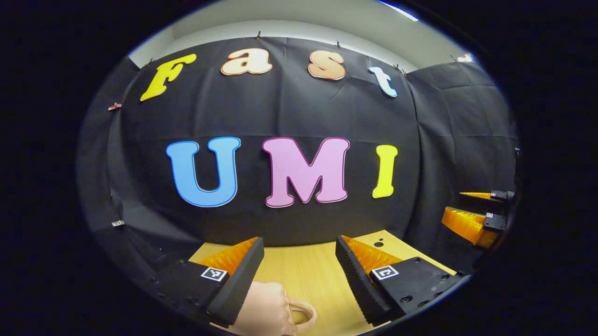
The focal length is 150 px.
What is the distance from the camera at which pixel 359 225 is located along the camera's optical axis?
2.279 ft

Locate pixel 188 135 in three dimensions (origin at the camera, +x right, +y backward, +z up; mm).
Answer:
(-464, -472, 164)

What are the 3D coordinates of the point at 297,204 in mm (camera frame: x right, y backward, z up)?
(-19, -615, -156)

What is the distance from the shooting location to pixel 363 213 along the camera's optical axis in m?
0.687

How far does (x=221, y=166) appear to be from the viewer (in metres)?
0.519

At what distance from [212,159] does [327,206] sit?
52.8 centimetres

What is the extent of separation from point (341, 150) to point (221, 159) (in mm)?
482

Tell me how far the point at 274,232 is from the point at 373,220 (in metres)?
0.512

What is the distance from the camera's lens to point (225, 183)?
527mm

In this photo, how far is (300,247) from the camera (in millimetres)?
658

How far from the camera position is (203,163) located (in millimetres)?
505

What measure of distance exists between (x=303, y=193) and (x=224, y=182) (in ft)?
1.042

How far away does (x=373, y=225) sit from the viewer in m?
0.708

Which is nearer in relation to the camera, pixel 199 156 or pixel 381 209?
pixel 199 156

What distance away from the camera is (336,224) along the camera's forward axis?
667 mm

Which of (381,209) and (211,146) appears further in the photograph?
(381,209)

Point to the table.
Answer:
(313, 275)

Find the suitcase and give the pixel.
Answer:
(271, 310)
